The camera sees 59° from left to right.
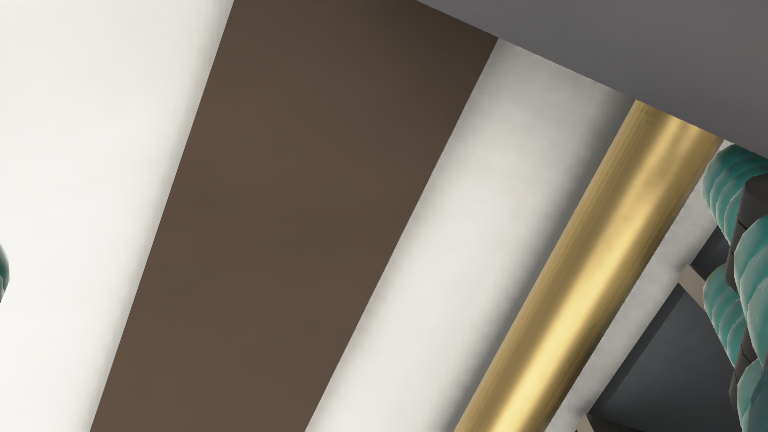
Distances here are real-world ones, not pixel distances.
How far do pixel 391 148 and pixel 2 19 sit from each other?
9.7 cm

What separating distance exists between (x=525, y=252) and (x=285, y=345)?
0.246 ft

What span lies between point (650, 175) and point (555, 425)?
102mm

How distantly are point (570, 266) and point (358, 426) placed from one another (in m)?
0.090

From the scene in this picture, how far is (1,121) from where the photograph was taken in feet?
0.559

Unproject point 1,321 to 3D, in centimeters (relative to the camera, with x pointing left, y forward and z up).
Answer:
(11.0, 19.5, -3.0)

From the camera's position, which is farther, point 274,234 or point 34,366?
point 34,366

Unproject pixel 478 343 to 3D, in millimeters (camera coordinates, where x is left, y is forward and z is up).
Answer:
(-30, 213, -40)

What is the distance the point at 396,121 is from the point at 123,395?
0.370 feet

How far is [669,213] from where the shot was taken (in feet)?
0.566

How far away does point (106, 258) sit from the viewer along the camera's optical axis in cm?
18.9

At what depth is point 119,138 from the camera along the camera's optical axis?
17.5 cm

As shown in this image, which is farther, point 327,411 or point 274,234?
point 327,411

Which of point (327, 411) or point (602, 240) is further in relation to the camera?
point (327, 411)

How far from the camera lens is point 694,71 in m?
0.096

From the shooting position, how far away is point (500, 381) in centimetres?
19.9

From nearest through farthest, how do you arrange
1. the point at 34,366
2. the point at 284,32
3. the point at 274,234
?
the point at 284,32, the point at 274,234, the point at 34,366

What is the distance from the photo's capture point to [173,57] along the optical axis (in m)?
0.167

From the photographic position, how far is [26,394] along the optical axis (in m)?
0.206

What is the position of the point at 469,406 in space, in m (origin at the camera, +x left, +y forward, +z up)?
(-0.027, 0.211, -0.059)

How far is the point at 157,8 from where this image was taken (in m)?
0.162

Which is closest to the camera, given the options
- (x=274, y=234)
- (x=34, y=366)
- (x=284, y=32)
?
(x=284, y=32)

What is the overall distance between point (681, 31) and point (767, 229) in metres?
0.030
